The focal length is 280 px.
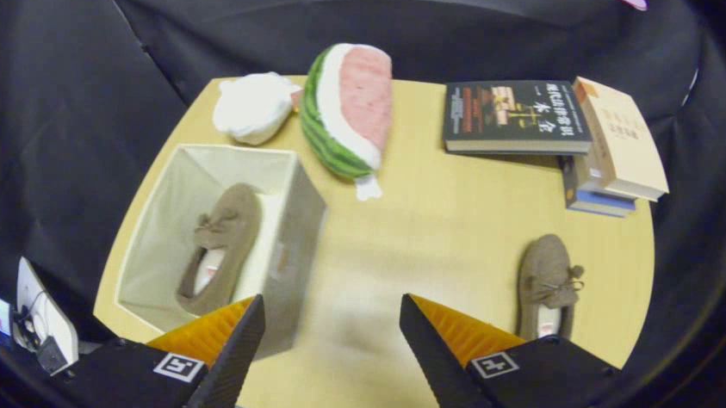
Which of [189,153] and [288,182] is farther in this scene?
[189,153]

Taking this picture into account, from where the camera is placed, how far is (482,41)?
0.51 m

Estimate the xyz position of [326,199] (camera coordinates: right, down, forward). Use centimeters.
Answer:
(-5.9, -0.9, 45.4)

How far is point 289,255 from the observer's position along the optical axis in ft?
1.00

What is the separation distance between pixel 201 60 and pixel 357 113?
682 mm

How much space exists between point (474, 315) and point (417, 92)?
0.51m

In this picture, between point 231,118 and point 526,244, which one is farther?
point 231,118

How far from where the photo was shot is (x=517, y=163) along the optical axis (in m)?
0.46

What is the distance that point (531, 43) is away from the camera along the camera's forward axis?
0.47 metres

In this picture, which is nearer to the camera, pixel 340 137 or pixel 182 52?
pixel 340 137

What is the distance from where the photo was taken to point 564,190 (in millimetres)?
419

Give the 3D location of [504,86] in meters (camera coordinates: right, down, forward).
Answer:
(0.284, -0.253, 0.446)

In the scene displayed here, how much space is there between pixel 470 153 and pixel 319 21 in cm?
51.4

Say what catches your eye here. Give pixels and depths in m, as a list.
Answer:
- white stuffed toy (253,108): 0.445 m
- storage box (284,243): 0.286 m
- tabletop (427,225): 0.418 m
- plush watermelon slice (350,109): 0.383 m

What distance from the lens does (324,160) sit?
15.94 inches

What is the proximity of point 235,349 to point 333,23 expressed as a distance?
0.73 meters

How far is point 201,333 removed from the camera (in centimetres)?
9.1

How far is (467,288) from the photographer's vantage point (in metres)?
0.36
